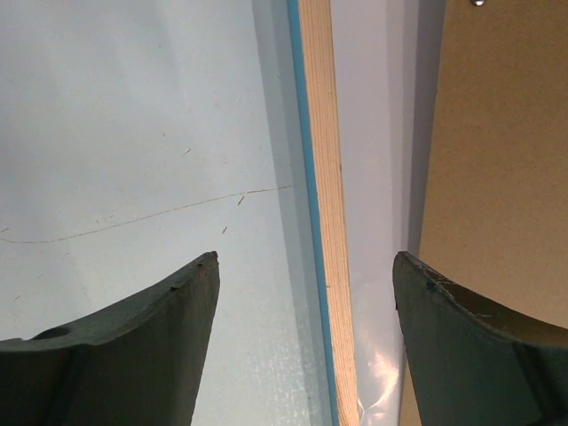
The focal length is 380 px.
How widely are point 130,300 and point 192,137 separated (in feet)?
0.367

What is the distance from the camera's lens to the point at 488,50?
17.5cm

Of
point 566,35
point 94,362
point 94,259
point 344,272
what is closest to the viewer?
point 94,362

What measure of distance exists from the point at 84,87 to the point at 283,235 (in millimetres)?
122

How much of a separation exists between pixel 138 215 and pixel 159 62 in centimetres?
7.6

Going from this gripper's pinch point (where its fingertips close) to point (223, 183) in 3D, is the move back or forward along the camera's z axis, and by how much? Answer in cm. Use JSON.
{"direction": "forward", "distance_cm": 5.5}

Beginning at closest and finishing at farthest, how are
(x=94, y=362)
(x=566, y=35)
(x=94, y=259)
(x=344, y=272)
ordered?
1. (x=94, y=362)
2. (x=566, y=35)
3. (x=94, y=259)
4. (x=344, y=272)

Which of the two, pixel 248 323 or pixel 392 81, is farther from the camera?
pixel 248 323

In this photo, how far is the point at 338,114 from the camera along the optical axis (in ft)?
0.656

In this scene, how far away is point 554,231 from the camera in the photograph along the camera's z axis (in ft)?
0.655

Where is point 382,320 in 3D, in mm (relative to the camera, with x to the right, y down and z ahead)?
(67, 74, 257)

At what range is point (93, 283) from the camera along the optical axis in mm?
212

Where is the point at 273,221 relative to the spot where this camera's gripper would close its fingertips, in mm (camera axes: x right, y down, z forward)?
(-14, -14, 68)

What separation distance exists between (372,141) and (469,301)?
0.439 feet

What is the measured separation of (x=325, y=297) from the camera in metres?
0.240

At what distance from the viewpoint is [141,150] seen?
0.191 m

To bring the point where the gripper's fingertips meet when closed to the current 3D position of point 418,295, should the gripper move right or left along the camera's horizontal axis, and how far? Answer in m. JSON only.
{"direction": "right", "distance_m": 0.032}

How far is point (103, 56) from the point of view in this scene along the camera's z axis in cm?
17.4

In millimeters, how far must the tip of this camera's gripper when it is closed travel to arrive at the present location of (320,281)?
91

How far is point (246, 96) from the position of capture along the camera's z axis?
0.623 feet

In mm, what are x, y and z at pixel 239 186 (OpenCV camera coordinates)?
(-24, -14, 206)

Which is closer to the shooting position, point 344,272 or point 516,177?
point 516,177

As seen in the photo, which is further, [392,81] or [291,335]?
[291,335]

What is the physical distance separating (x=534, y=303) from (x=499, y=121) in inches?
4.58

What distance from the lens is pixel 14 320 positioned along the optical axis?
0.694 feet

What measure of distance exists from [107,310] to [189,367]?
33mm

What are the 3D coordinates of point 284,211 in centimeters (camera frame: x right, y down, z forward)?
(0.1, -0.1, 21.6)
